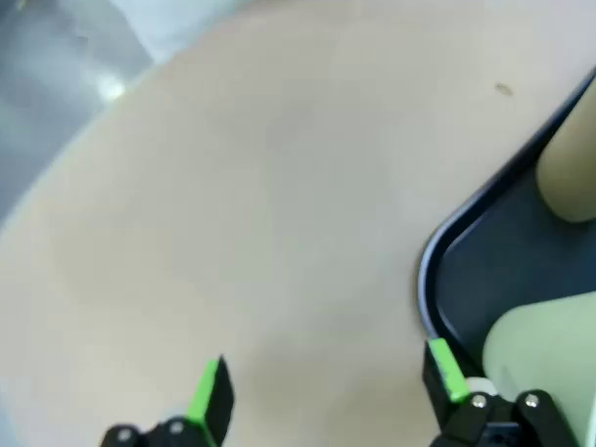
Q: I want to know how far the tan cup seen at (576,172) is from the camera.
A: Around 16.8 cm.
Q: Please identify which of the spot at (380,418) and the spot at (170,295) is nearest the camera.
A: That would be the spot at (380,418).
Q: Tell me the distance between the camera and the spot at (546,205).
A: 21.5 cm.
